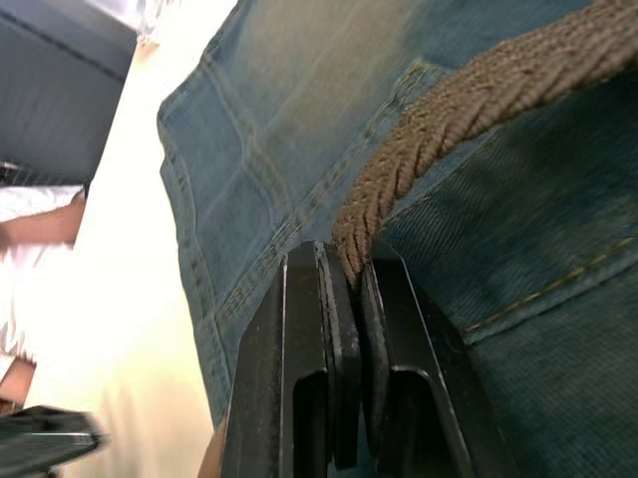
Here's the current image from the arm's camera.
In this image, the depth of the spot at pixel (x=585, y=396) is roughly 70 mm.
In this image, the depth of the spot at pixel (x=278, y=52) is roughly 228 mm.
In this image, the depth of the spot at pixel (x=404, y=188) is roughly 70 mm.
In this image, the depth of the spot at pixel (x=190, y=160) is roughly 287 mm.
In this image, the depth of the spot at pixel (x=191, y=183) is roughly 270 mm.
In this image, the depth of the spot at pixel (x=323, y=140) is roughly 168 mm.
